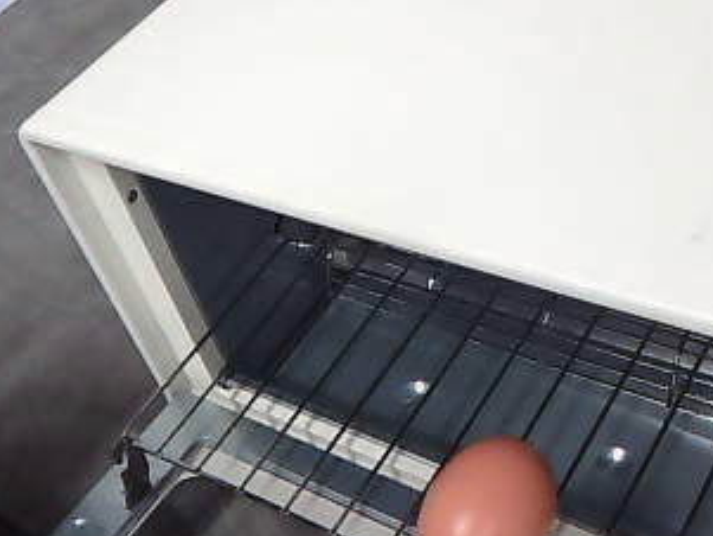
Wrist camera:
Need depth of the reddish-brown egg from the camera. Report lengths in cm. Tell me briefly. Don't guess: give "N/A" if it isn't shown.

The depth is 37.1 centimetres.

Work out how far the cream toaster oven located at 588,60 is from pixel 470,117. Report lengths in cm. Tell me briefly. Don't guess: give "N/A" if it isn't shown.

Roughly 4.6 centimetres in a straight line.

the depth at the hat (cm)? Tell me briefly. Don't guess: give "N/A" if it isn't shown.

N/A

